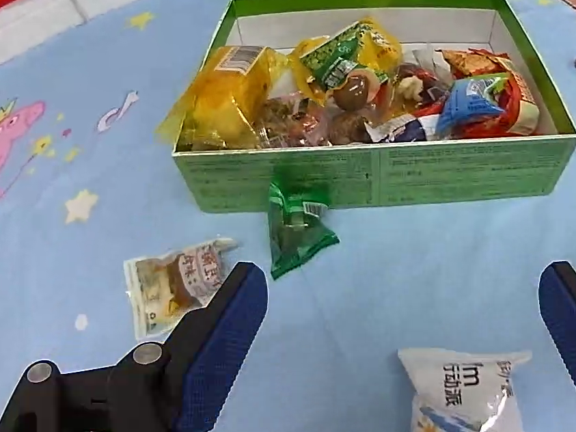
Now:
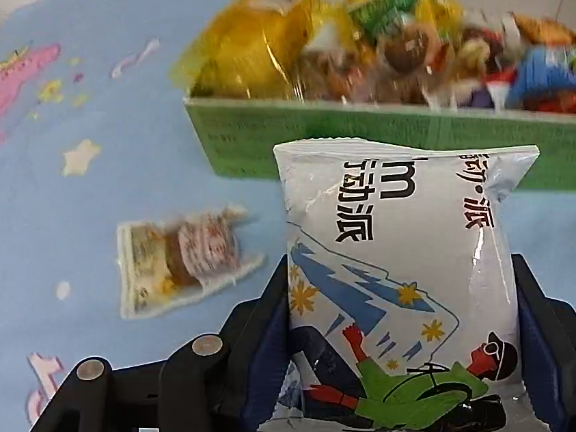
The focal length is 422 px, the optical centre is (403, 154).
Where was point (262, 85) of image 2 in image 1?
[234, 137]
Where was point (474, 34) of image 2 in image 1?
[408, 72]
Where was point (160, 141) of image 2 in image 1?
[150, 186]
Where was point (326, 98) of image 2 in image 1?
[288, 141]
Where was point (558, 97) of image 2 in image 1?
[481, 121]
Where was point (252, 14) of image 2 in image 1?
[220, 78]
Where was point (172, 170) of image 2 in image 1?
[164, 210]
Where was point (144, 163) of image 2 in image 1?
[139, 206]
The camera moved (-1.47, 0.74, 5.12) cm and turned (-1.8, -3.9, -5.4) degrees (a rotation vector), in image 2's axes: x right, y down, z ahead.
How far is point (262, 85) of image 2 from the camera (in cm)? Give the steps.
Match in image 1: (234, 137)
Lens distortion: too large to triangulate
Depth by eye ~ 21.2 cm
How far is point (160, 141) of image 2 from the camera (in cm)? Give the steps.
Match in image 1: (150, 186)
Lens distortion: too large to triangulate
Depth by eye ~ 27.6 cm
